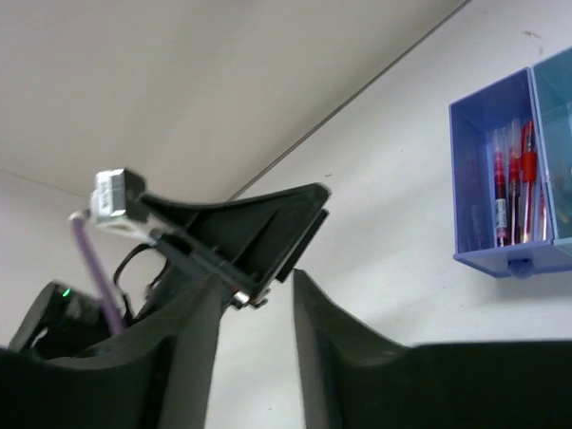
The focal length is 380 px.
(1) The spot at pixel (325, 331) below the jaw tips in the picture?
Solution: yes
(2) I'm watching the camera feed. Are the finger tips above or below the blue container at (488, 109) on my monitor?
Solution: below
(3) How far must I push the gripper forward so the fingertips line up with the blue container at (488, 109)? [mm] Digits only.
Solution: 249
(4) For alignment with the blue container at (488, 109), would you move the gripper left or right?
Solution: right
